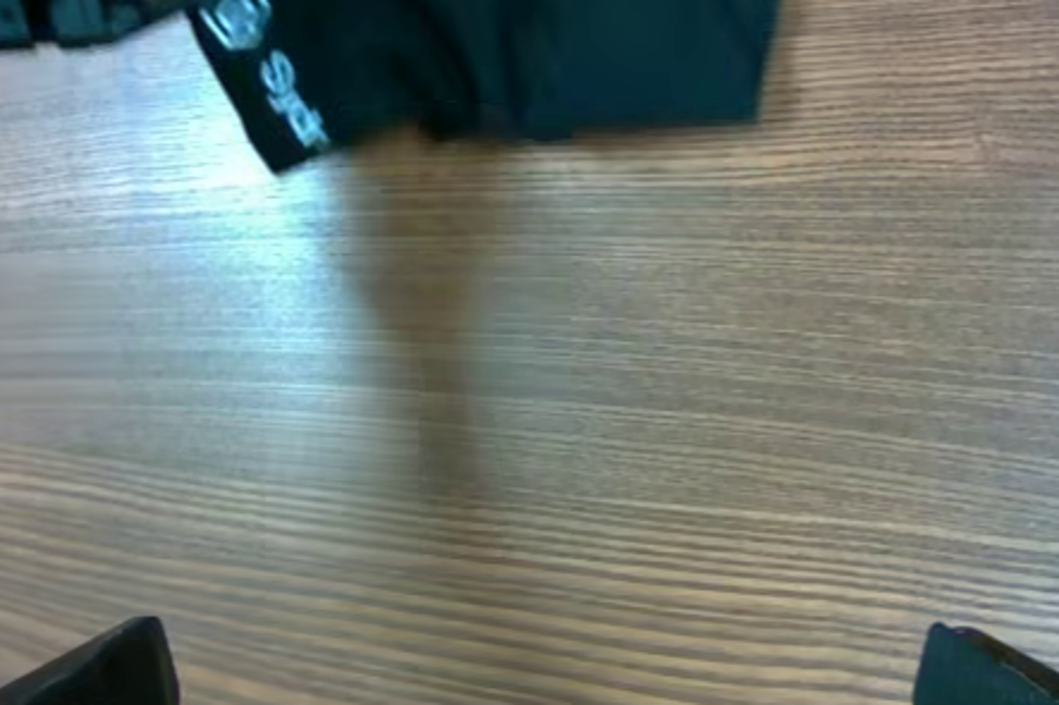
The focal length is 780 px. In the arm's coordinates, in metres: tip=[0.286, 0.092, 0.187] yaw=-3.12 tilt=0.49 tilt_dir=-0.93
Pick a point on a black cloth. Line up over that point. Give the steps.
Black cloth: pixel (500, 41)
Going straight down, the gripper lands at: (725, 452)
Offset right in the picture ≈ -0.083 m
Offset up in the picture ≈ 0.153 m
Picture right, in the arm's axes = (cos(yaw), sin(yaw)) = (cos(-3.12), sin(-3.12)) = (-1.000, -0.022)
Picture up, in the arm's axes = (-sin(yaw), cos(yaw)) = (0.022, -1.000)
Move = offset right · picture right + offset up · picture up = -0.083 · (-1.000, -0.022) + 0.153 · (0.022, -1.000) = (0.086, -0.151) m
Goal = tip + move = (0.286, 0.092) + (0.086, -0.151) = (0.372, -0.059) m
Length of the move = √(0.086² + (-0.151)²) = 0.174 m
Lined up before the move (within 0.02 m)? 0.174 ≥ 0.02, so no
